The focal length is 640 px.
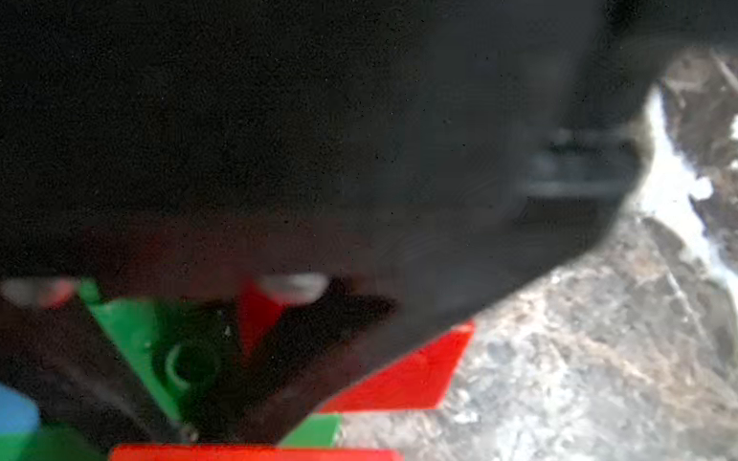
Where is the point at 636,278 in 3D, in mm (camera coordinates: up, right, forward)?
(-11, 57, 158)

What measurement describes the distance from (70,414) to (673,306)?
132 mm

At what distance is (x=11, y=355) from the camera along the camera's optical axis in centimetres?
5.6

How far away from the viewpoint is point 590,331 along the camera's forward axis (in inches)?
5.94

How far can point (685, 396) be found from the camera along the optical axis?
5.88 inches

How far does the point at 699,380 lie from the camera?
0.497 feet

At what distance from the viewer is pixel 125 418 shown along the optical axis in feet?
0.25

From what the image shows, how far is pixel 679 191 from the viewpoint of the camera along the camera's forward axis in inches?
6.67

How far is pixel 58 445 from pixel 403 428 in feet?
0.23

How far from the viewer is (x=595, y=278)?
0.16 metres

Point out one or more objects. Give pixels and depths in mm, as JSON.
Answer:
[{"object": "green brick", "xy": [30, 459], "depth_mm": 94}]

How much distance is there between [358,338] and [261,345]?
22 millimetres

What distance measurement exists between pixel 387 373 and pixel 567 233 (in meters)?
0.05

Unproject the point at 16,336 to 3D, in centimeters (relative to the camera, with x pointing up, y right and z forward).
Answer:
(-0.9, -3.3, 5.4)

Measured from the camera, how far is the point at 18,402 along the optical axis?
84 millimetres
